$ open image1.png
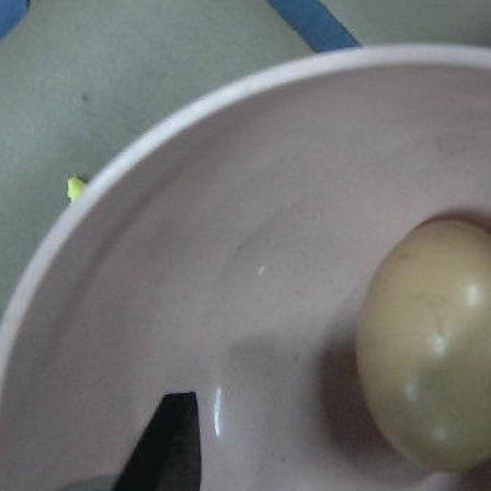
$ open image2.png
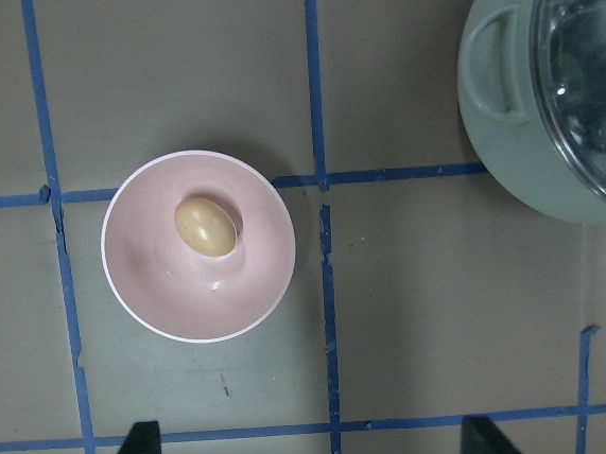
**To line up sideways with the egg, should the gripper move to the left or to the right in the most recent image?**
Left

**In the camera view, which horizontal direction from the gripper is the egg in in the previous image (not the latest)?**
Right

